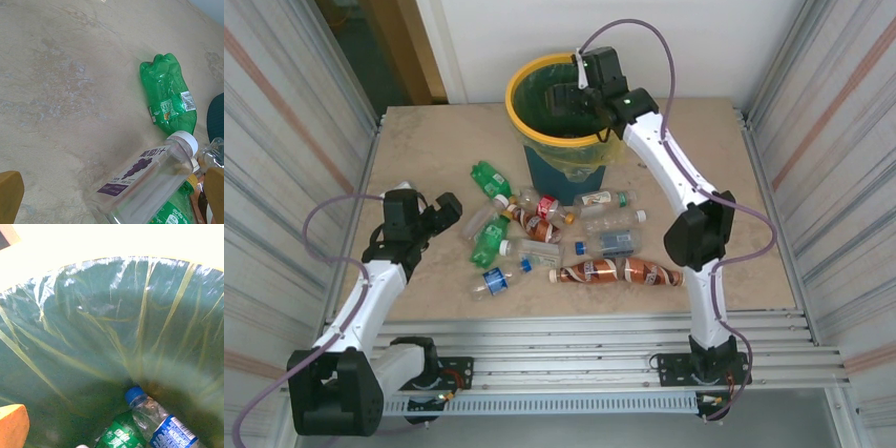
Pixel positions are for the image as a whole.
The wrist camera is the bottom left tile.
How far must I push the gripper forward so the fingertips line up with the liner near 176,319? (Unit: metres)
0.092 m

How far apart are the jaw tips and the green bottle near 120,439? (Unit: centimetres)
23.2 cm

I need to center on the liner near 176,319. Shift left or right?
right

